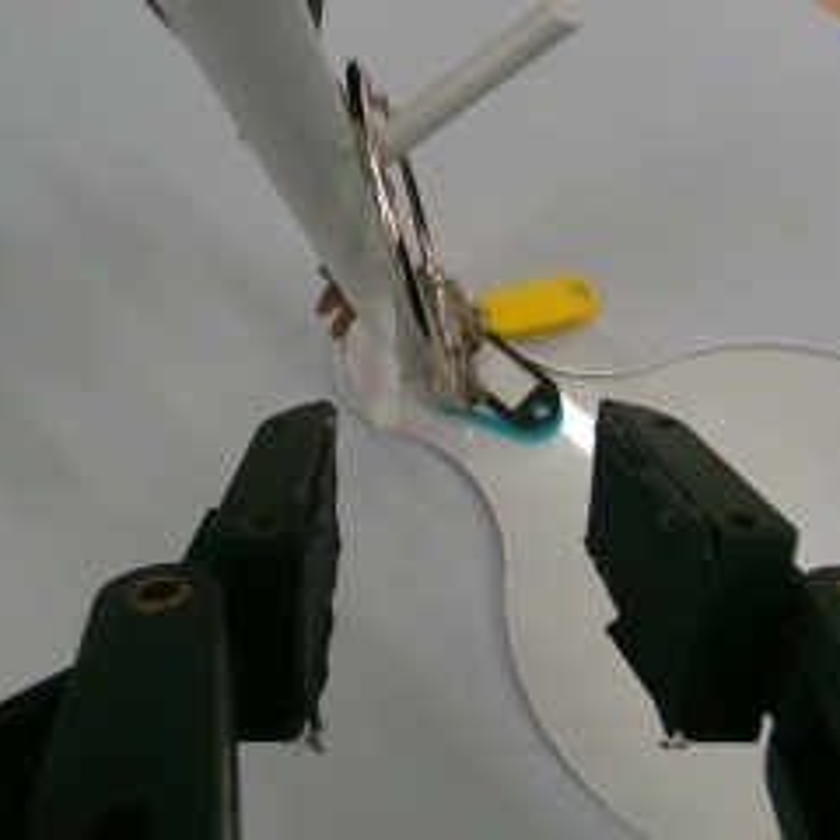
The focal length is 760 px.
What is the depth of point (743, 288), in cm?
27.6
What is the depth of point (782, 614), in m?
0.072
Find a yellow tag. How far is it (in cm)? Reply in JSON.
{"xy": [533, 306], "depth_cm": 27.6}
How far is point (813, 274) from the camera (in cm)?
27.3
